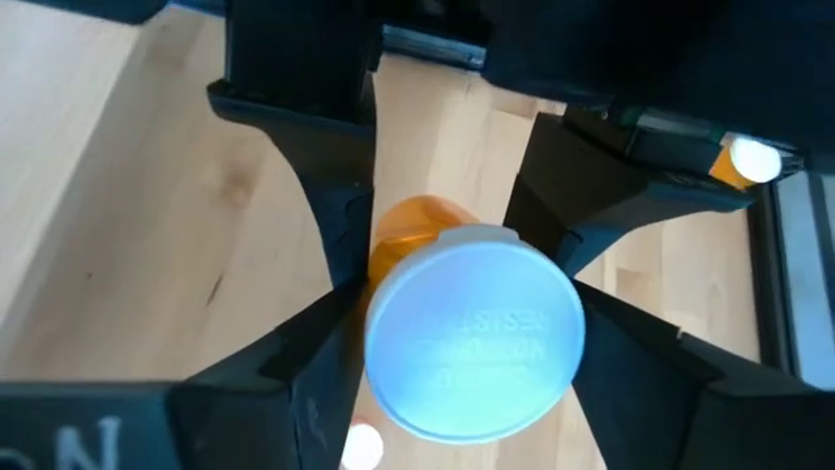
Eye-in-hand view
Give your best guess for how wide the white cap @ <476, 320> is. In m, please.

0.046 metres.

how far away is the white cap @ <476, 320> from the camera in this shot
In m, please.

0.087 metres.

